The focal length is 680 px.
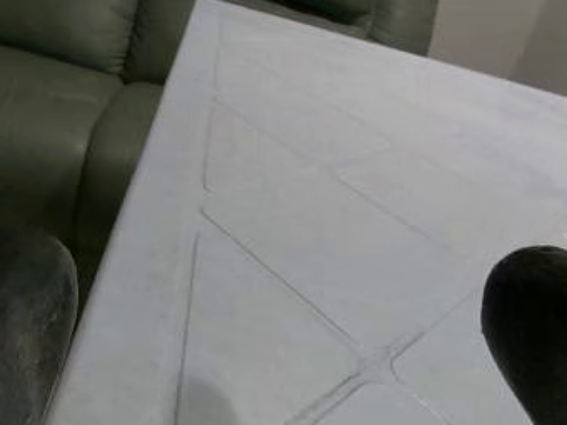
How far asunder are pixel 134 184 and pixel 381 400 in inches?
5.79

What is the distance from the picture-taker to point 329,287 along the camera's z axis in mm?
274

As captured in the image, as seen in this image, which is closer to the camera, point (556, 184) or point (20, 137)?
point (556, 184)

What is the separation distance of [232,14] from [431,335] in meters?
0.53

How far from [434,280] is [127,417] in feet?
0.58

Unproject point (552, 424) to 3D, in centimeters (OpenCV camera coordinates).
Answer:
(3.4, 2.7, 8.8)

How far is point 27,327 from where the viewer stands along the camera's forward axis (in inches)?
3.11

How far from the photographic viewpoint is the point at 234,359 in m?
0.21

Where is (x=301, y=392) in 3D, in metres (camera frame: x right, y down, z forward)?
(0.005, 0.055, 0.208)

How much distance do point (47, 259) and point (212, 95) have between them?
378mm

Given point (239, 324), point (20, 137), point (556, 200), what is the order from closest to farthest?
point (239, 324) → point (556, 200) → point (20, 137)

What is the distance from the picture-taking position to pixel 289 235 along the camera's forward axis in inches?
11.94

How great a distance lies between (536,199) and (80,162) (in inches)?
27.70

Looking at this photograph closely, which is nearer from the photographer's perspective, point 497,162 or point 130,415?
point 130,415

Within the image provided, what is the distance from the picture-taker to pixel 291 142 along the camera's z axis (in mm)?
424

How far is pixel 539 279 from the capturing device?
0.297 feet

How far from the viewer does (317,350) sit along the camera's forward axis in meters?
0.23

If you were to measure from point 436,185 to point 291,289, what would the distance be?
0.20 metres

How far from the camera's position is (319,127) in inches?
18.64

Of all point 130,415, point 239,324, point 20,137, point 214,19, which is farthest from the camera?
point 20,137

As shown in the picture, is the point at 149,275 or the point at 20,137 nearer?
the point at 149,275

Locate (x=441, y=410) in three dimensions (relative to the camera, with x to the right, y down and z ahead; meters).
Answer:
(0.051, 0.065, 0.223)

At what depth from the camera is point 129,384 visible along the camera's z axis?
7.24 inches
